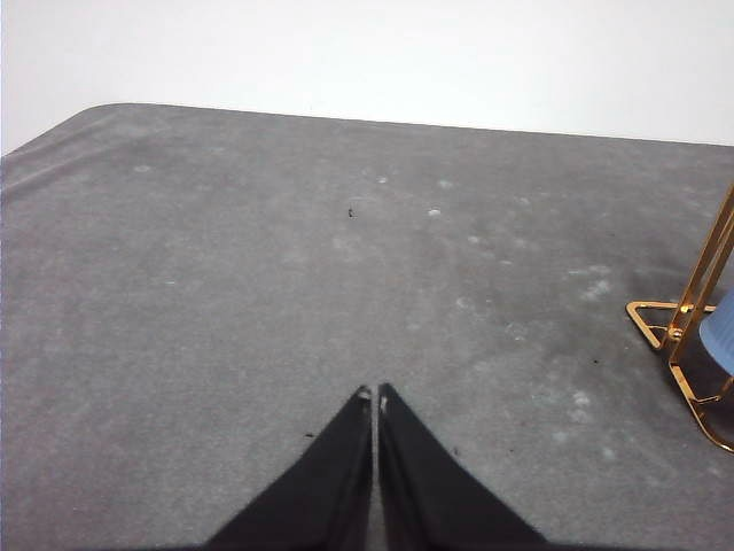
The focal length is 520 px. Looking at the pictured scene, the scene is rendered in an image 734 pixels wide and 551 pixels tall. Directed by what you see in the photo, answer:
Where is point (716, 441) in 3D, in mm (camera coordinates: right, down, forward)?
(178, 86, 272)

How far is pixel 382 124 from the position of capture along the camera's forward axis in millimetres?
688

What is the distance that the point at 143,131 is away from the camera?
60.3 cm

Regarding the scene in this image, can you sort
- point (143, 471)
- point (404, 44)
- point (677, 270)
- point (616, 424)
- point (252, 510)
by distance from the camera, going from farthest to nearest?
point (404, 44), point (677, 270), point (616, 424), point (143, 471), point (252, 510)

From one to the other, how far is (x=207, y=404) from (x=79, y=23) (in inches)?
23.01

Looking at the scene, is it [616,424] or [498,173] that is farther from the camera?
[498,173]

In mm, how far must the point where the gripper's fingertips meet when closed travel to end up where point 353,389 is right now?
164

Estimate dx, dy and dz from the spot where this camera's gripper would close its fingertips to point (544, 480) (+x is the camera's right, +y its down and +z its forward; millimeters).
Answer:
(78, 66, 122)

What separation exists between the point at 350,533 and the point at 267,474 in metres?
0.160

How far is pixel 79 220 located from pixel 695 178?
2.078 feet

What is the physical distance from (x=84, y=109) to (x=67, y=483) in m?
0.607

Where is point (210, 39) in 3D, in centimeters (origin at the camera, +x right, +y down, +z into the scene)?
(-20.2, -28.9, 64.0)

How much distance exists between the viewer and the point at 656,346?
333mm

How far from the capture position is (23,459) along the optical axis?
0.235m

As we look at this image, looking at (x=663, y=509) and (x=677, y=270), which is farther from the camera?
(x=677, y=270)

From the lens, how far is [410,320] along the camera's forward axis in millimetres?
339

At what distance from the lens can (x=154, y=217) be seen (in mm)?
432

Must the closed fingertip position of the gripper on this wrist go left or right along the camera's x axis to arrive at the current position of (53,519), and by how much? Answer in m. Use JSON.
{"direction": "left", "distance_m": 0.132}

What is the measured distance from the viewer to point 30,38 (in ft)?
2.094

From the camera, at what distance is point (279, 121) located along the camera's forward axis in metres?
0.668

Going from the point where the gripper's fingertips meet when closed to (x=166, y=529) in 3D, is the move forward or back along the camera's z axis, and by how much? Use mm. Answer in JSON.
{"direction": "forward", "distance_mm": 89}

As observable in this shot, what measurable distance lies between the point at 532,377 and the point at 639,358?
0.248 feet

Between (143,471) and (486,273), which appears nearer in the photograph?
(143,471)

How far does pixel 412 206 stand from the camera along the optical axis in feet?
1.590

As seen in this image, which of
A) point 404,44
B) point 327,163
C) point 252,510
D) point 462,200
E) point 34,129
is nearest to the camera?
point 252,510

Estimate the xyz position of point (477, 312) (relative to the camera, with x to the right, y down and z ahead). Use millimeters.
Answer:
(69, 25, 351)

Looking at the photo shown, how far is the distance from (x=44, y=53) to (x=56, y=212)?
13.76 inches
